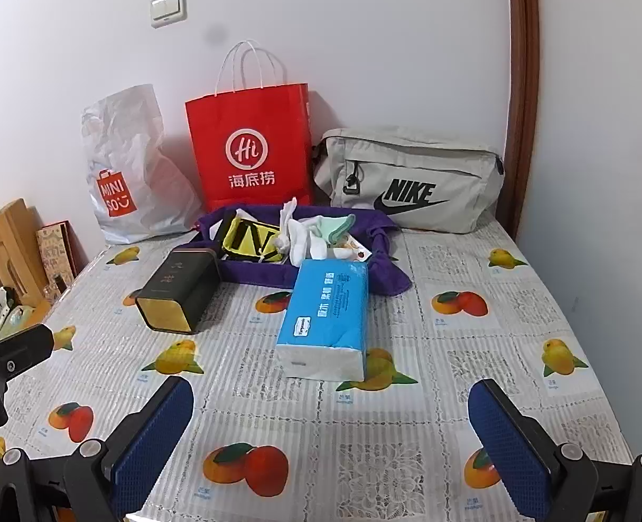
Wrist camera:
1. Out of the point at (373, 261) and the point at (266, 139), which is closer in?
The point at (373, 261)
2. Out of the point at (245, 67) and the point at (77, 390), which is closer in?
The point at (77, 390)
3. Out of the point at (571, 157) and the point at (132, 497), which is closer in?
The point at (132, 497)
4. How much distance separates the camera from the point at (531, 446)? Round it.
0.06 m
